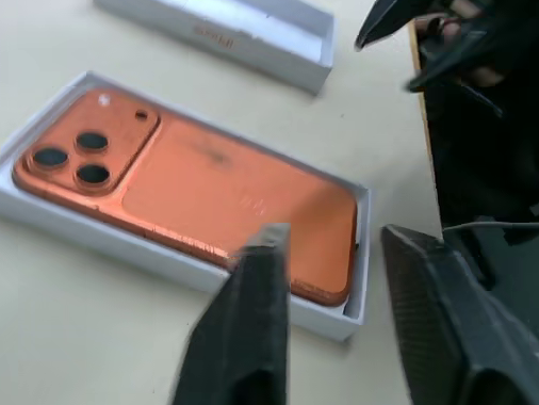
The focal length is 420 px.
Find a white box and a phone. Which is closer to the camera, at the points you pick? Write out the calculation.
White box: pixel (3, 199), depth ≈ 16.2 cm
Phone: pixel (137, 167), depth ≈ 19.3 cm
Depths: 16.2 < 19.3
Closer: white box
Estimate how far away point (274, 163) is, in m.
0.232
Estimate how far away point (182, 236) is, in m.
0.177
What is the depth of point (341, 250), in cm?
21.0
